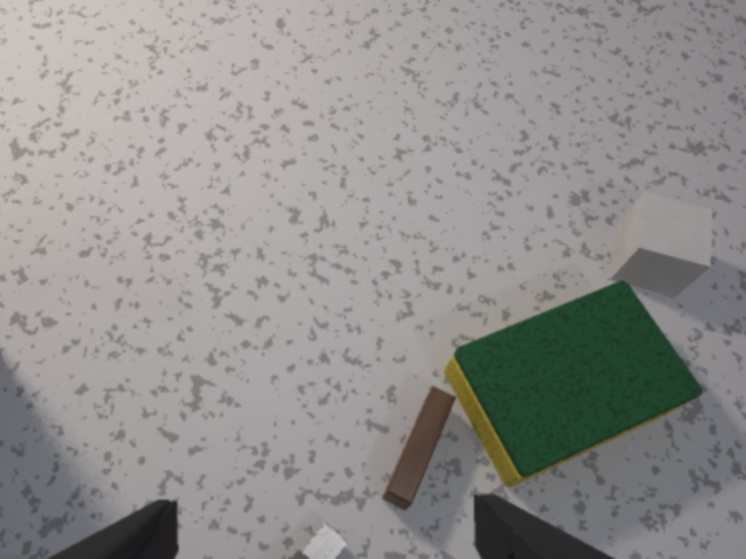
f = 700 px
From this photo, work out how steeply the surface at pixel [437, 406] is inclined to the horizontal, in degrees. 1
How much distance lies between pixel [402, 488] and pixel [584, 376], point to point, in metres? 0.092
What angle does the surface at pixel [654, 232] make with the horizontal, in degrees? 0
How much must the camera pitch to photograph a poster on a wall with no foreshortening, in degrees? 62
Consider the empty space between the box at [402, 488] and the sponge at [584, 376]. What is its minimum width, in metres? 0.005
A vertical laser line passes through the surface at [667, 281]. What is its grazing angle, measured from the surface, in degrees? 0
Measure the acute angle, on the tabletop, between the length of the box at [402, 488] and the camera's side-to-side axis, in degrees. 66
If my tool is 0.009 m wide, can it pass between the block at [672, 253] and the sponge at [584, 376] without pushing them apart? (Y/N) Y
